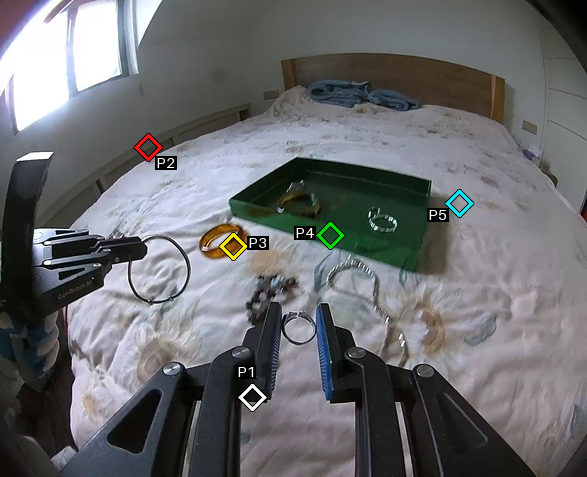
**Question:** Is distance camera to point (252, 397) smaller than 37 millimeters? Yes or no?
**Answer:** No.

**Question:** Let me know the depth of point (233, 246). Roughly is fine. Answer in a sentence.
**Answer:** That's 315 millimeters.

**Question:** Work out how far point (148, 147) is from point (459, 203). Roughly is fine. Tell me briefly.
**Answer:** Around 1701 millimeters, point to point.

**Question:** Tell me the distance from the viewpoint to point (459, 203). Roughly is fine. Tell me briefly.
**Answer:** Somewhere near 341 millimeters.

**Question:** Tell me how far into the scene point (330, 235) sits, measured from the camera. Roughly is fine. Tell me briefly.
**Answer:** 284 millimeters, roughly.

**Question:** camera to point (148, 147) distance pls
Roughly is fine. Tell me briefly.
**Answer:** 1187 millimeters, roughly.

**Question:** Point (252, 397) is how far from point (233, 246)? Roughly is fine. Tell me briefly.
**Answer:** About 268 millimeters.

